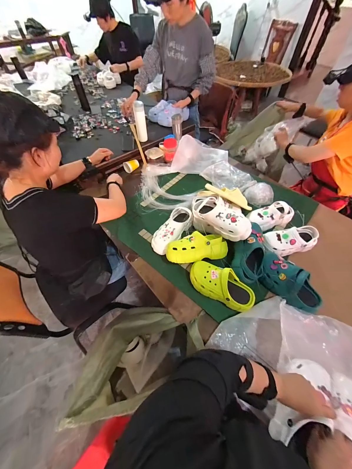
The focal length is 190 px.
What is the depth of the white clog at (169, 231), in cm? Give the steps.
Endpoints: (189, 209), (154, 251)
True size ~ 26.1 cm
Size in pixels = sqrt((189 - 154)**2 + (251 - 209)**2) = 55 px
Distance = focal length * true size / size in pixels = 190 * 26.1 / 55 = 90.2 cm
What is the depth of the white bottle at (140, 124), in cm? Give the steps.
Endpoints: (137, 100), (143, 142)
True size ~ 26.0 cm
Size in pixels = sqrt((143 - 137)**2 + (142 - 100)**2) = 42 px
Distance = focal length * true size / size in pixels = 190 * 26.0 / 42 = 117.6 cm
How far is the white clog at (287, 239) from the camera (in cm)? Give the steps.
Endpoints: (265, 244), (319, 233)
True size ~ 24.0 cm
Size in pixels = sqrt((319 - 265)**2 + (244 - 233)**2) = 55 px
Distance = focal length * true size / size in pixels = 190 * 24.0 / 55 = 82.9 cm
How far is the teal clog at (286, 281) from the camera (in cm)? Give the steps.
Endpoints: (261, 267), (321, 301)
True size ~ 26.8 cm
Size in pixels = sqrt((321 - 261)**2 + (301 - 267)**2) = 69 px
Distance = focal length * true size / size in pixels = 190 * 26.8 / 69 = 73.8 cm
